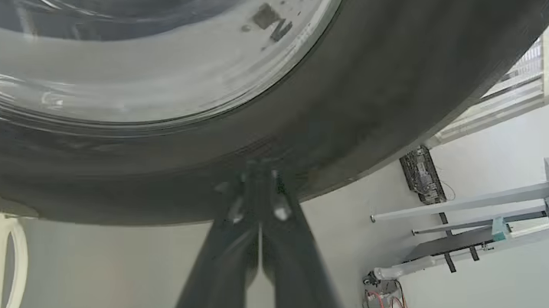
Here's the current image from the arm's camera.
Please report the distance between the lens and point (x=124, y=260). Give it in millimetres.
654
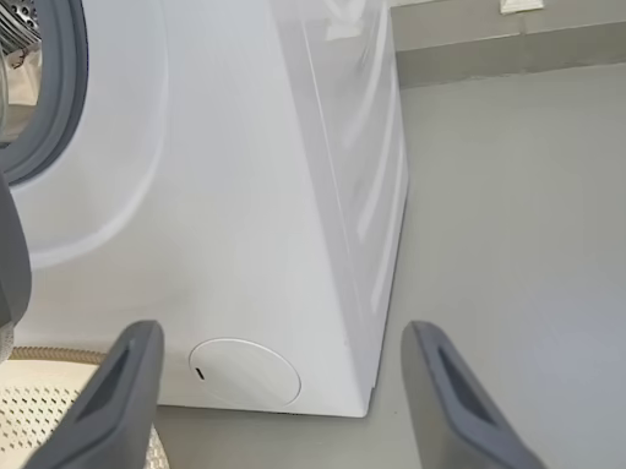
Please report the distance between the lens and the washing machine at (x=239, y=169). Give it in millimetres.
406
